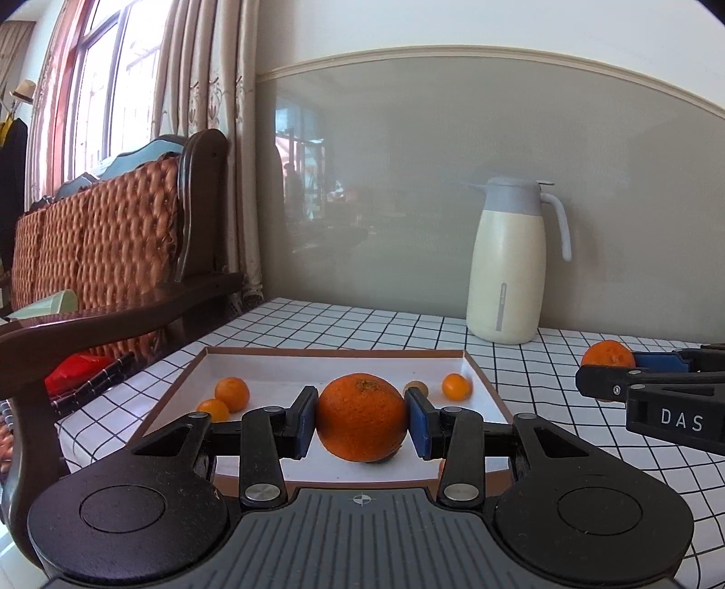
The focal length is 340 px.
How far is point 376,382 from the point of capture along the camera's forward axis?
0.139 meters

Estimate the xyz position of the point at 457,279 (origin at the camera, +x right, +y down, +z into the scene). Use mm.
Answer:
(193, -69, 665)

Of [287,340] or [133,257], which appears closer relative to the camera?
[287,340]

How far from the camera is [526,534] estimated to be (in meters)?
0.045

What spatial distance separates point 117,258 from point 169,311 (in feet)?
1.067

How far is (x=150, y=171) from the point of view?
633 millimetres

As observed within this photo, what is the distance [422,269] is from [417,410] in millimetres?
589

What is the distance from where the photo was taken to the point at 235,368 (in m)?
0.406

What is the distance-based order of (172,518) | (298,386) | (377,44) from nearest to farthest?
1. (172,518)
2. (298,386)
3. (377,44)

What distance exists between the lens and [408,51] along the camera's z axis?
1.802ft

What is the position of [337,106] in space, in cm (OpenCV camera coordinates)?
(-5.3, -44.6, 63.6)

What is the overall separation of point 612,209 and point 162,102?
1111 mm

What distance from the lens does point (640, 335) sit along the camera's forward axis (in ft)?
1.823

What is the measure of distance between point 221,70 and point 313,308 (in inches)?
24.62

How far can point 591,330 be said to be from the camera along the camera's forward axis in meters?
0.595

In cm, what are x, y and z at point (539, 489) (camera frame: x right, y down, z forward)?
(3.7, 3.7, 5.7)

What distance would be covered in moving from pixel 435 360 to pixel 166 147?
30.62 inches

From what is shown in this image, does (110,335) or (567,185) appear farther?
(567,185)

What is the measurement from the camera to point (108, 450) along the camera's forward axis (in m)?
0.258

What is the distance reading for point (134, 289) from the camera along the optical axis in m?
0.639

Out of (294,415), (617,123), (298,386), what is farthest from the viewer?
(617,123)

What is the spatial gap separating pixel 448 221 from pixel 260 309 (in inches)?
16.65

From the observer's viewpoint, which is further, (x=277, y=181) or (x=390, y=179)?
(x=277, y=181)
